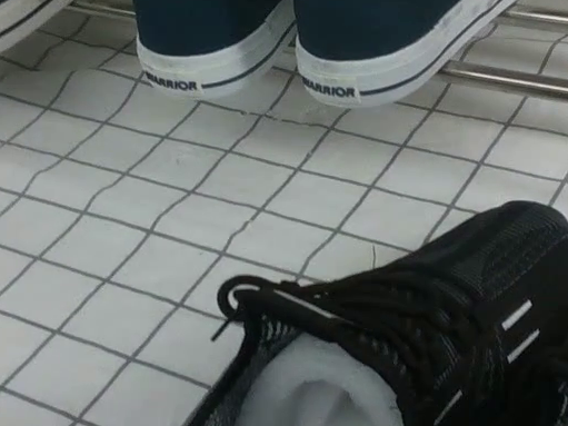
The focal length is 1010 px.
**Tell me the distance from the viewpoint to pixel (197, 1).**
Approx. 19.4 in

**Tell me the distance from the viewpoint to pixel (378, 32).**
Approx. 18.1 in

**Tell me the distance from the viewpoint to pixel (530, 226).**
Approx. 17.2 in

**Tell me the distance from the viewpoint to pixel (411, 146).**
Approx. 22.3 in

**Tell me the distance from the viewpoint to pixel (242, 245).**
Approx. 20.0 in

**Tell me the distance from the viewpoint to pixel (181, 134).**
Approx. 23.2 in

